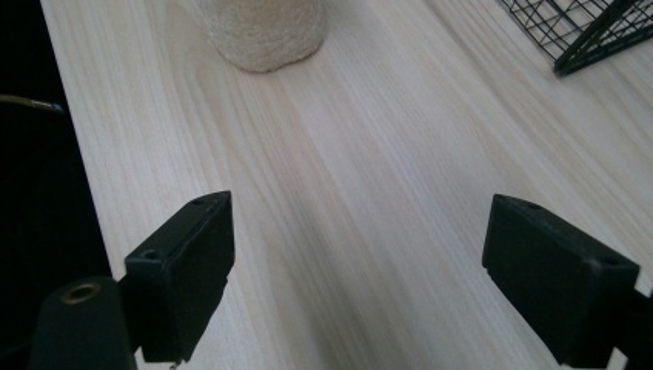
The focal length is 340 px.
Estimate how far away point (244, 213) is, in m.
0.155
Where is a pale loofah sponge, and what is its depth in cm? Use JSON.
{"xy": [268, 33], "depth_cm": 15.9}
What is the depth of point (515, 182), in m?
0.160
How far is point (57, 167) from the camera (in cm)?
26.7
